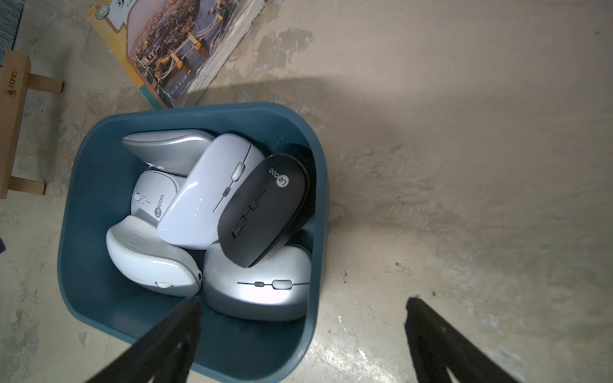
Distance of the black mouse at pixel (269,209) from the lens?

About 0.160 meters

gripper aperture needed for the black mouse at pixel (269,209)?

About 0.057 meters

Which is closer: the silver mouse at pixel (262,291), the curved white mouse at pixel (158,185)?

The silver mouse

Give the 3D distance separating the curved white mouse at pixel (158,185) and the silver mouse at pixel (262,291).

About 0.144 meters

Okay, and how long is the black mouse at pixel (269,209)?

About 0.093 meters

